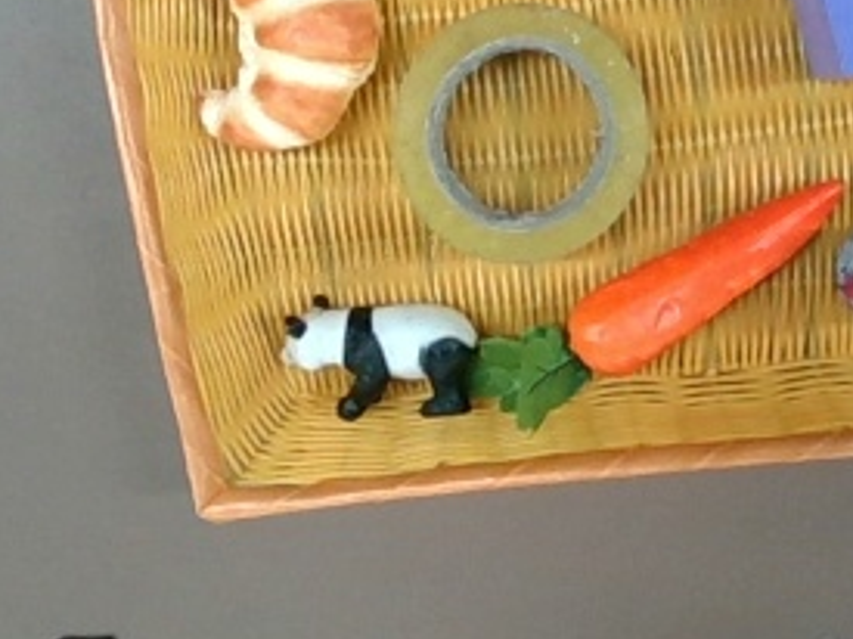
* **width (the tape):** 4.4 in
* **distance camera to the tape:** 20.4 in
